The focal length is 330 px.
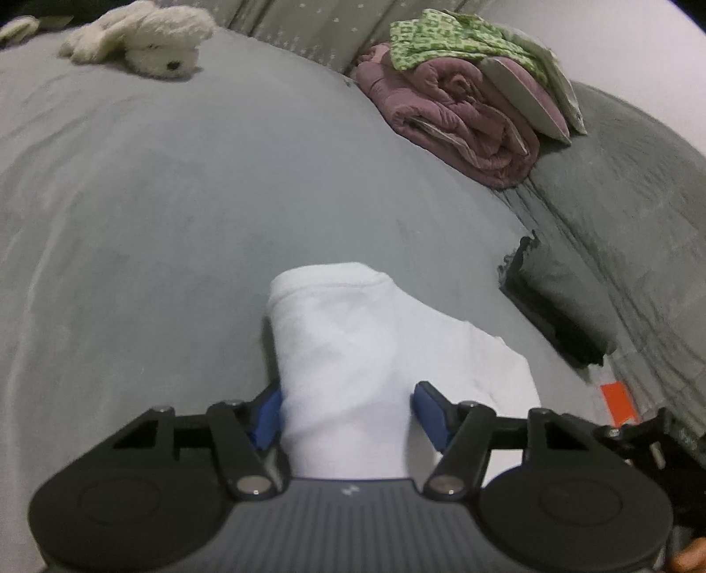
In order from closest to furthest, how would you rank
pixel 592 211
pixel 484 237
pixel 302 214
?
pixel 302 214 < pixel 484 237 < pixel 592 211

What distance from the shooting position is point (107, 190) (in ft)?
0.53

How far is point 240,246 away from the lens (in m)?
0.20

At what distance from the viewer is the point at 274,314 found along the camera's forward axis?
0.480 feet

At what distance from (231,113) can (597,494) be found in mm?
436

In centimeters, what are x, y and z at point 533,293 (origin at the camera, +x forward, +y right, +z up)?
(39.0, 24.3, 2.3)

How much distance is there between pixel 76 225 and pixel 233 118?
0.838 ft

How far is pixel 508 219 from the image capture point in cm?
73.3

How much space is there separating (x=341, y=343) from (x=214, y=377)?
0.06m

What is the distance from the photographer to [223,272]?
17.7 centimetres

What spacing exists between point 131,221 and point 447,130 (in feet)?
2.71

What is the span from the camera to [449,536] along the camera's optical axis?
0.04m

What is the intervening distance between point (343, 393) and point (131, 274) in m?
0.12

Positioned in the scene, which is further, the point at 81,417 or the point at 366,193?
the point at 366,193

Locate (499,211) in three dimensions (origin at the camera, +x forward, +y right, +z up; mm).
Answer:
(742, 375, 247)

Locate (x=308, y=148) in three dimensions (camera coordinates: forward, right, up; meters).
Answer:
(0.363, -0.050, 0.195)

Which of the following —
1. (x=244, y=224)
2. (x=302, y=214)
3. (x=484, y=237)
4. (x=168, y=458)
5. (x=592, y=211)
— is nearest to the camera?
(x=168, y=458)

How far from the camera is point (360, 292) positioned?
6.38 inches

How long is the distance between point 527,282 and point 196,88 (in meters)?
0.51

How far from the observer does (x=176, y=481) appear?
0.179 feet

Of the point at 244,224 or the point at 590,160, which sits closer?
the point at 244,224

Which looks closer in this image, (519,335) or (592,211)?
(519,335)

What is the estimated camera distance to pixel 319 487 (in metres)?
0.06
